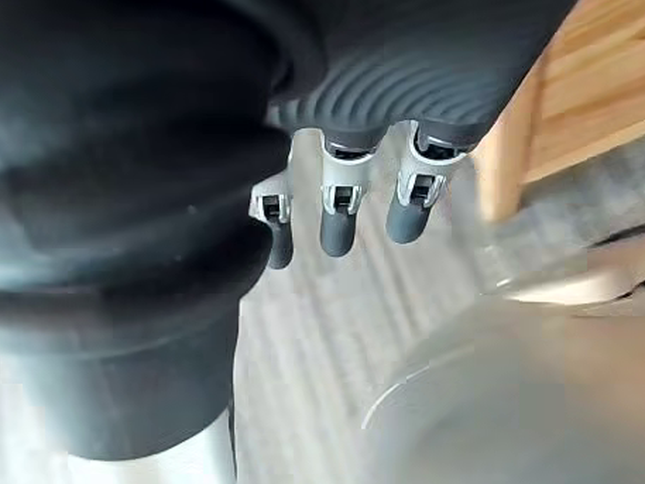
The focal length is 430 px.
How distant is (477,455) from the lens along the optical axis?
0.090 meters

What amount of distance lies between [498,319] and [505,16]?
0.096 metres

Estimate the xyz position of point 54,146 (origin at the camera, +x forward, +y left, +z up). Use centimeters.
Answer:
(4.6, 2.9, 1.1)

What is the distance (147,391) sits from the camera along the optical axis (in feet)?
0.196

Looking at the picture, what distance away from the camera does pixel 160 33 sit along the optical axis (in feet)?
0.152

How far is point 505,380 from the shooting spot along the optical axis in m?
0.108

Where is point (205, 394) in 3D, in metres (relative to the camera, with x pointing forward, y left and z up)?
(0.067, 0.019, -0.025)

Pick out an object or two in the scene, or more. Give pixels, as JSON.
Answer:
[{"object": "wooden panel", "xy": [634, 59]}]

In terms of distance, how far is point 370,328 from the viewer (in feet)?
2.035

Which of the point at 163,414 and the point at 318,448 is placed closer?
the point at 163,414

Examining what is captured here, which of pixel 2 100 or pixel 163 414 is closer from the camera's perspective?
pixel 2 100

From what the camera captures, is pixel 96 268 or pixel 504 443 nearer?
pixel 96 268

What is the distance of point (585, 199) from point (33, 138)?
64.0cm

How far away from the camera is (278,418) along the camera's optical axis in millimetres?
632

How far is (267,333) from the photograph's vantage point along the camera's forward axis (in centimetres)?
67.1

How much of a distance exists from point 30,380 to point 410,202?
143 millimetres

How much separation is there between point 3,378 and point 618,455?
3.735 feet

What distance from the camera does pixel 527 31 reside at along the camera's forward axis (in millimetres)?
71
